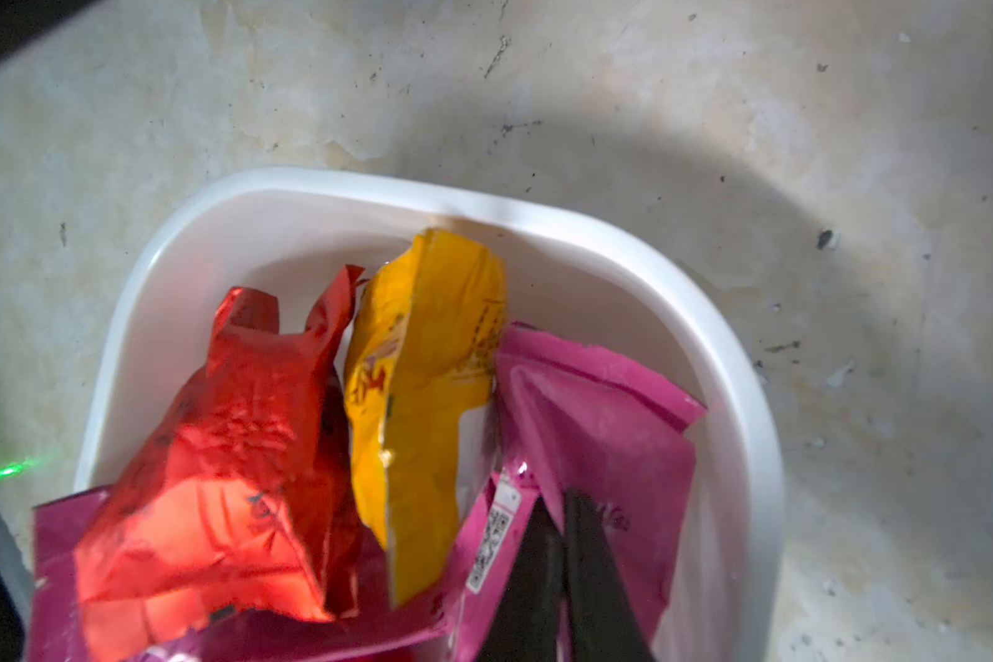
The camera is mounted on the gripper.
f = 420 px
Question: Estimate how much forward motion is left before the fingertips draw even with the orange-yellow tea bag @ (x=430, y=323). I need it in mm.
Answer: 8 mm

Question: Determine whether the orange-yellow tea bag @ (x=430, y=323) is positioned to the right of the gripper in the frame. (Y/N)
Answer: N

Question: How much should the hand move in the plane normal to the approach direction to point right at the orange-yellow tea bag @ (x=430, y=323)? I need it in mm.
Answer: left: 22 mm / up: 44 mm

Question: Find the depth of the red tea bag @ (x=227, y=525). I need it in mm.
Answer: 79 mm

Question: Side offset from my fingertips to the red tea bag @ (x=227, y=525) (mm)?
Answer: left: 60 mm

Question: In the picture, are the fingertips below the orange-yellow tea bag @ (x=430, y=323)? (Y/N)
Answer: Y

